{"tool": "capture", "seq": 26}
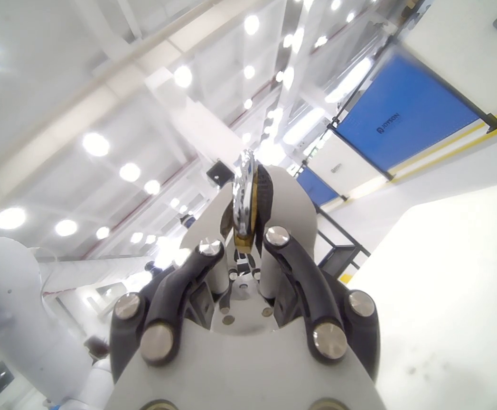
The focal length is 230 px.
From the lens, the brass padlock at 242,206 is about 0.1 meters away.
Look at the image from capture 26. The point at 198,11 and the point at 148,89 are 1.1 meters apart.
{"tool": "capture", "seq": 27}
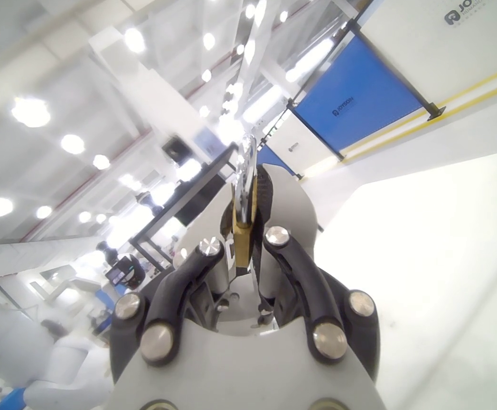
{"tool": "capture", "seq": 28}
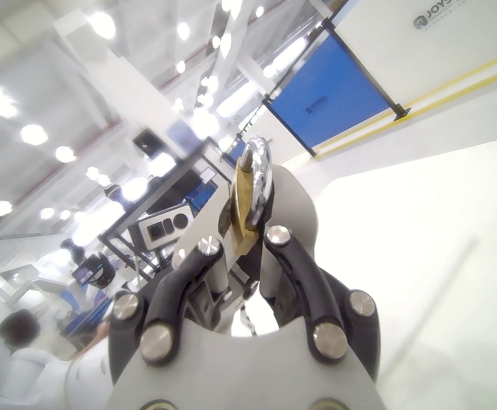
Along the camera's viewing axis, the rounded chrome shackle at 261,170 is 0.1 meters out.
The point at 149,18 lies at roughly 2.9 meters from the camera.
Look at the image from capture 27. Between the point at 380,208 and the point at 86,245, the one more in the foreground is the point at 380,208.
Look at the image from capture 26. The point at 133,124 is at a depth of 3.2 meters.
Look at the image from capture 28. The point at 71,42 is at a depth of 1.9 meters.
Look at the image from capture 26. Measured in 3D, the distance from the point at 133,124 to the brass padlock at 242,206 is 3.6 meters.
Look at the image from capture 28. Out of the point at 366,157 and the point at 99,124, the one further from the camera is the point at 99,124.
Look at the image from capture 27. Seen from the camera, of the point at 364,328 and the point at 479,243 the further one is the point at 479,243.
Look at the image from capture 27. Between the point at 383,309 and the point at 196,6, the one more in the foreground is the point at 383,309.
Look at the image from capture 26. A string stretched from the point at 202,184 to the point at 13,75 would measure 3.8 meters.
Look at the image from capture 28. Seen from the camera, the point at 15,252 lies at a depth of 4.2 meters.
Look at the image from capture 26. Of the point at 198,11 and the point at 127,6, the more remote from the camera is the point at 198,11.
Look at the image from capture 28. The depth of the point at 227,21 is 4.1 meters.
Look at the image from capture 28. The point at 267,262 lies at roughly 0.1 meters from the camera.
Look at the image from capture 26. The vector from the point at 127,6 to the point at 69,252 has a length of 4.2 meters.
